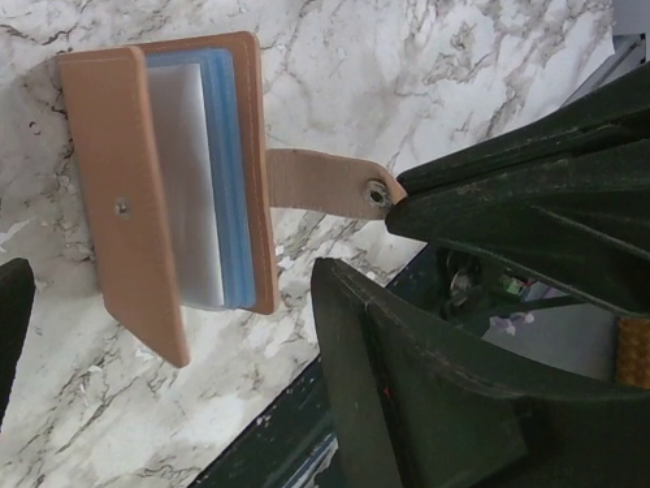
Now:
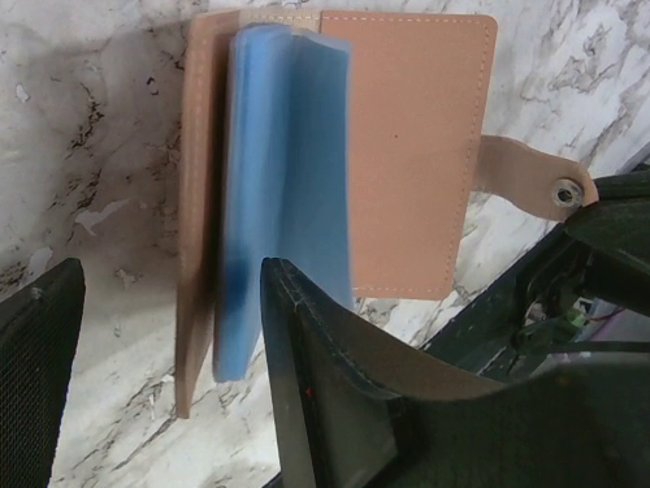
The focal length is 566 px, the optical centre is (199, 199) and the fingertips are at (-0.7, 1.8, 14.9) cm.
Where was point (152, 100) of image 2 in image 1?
[36, 139]
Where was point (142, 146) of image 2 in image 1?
[33, 176]
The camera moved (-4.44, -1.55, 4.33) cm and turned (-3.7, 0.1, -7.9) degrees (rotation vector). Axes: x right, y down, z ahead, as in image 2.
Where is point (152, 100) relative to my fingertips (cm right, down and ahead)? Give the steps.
In image 1: (36, 139)
Lens distortion: small
With the camera's turn undone = (36, 139) rotated by (3.7, -0.1, 7.9) degrees = (46, 80)
Parallax in x = 46 − 152 = -106 px
Pixels from centre = 46 − 199 = -153 px
Depth = (focal length × move right − pixels from centre × move ahead) ÷ parallax = (566 × (-4.44) − (-153) × 4.33) ÷ (-106) = (-2513.04 − (-662.49)) ÷ (-106) = -1850.55 ÷ (-106) = 17.5 cm
Right of the camera = (x − centre x) × depth ÷ focal length = (152 − 199) × 17.5 ÷ 566 = -1.5 cm
Down from the camera = (y − centre y) × depth ÷ focal length = (100 − 199) × 17.5 ÷ 566 = -3.1 cm
Offset = (right, down, depth) − fingertips = (-1.5, -3.1, 17.5) − (-0.7, 1.8, 14.9) = (-0.8, -4.9, 2.6) cm
Between the fingers? no
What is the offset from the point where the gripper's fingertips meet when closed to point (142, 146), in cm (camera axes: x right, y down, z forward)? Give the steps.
In image 1: (33, 176)
Lens distortion: small
With the camera's turn undone = (33, 176) rotated by (3.7, -0.1, 7.9) degrees = (38, 116)
Parallax in x = 38 − 142 = -104 px
Pixels from centre = 38 − 199 = -161 px
Depth = (focal length × move right − pixels from centre × move ahead) ÷ parallax = (566 × (-4.44) − (-161) × 4.33) ÷ (-104) = (-2513.04 − (-697.13)) ÷ (-104) = -1815.91 ÷ (-104) = 17.5 cm
Right of the camera = (x − centre x) × depth ÷ focal length = (142 − 199) × 17.5 ÷ 566 = -1.8 cm
Down from the camera = (y − centre y) × depth ÷ focal length = (146 − 199) × 17.5 ÷ 566 = -1.6 cm
Offset = (right, down, depth) − fingertips = (-1.8, -1.6, 17.5) − (-0.7, 1.8, 14.9) = (-1.1, -3.4, 2.6) cm
Between the fingers? no
